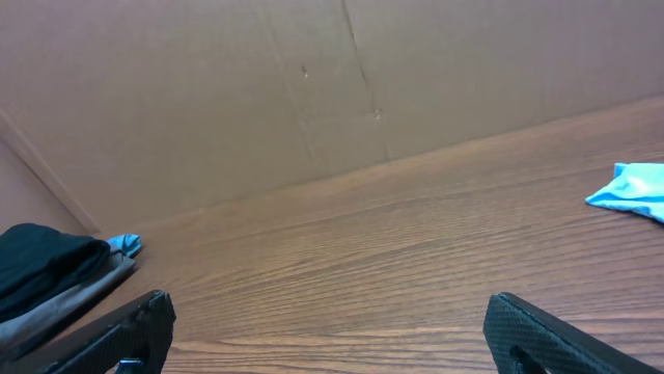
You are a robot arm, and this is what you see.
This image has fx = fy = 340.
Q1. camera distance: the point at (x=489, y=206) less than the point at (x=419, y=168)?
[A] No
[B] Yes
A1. B

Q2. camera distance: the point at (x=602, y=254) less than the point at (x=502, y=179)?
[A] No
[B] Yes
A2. B

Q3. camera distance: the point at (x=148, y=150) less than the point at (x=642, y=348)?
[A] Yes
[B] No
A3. B

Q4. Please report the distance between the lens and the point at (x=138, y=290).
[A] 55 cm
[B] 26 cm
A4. A

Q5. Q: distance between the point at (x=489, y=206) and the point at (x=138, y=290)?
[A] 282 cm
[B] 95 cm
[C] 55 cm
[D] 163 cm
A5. C

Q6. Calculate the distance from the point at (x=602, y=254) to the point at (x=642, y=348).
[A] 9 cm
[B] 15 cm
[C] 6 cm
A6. A

